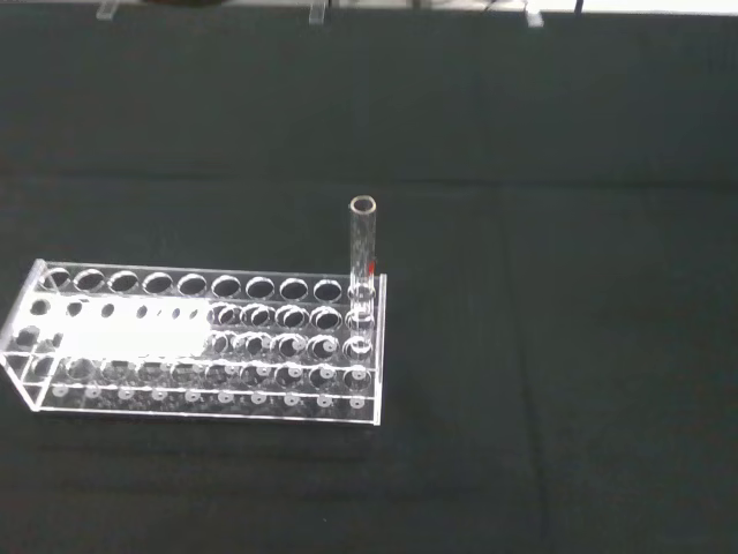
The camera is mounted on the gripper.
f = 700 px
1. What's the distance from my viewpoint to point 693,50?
The depth is 33.2 in.
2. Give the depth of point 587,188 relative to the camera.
Depth: 26.6 in.
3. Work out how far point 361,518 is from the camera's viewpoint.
It's about 18.0 in away.
